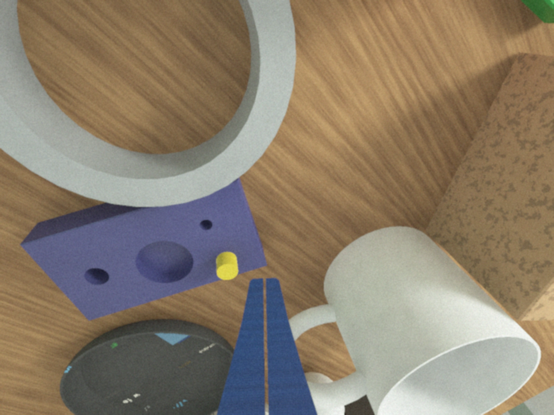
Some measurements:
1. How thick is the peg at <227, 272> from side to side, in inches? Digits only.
0.4
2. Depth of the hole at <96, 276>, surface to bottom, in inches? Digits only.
0.3
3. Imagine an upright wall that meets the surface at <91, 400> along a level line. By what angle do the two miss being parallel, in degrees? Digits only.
33
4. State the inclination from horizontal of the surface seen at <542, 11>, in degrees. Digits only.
90
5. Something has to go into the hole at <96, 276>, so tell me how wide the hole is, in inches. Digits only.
0.4
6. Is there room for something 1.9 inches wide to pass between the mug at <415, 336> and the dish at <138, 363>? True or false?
False.
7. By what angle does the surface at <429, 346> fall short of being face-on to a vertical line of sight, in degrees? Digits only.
90
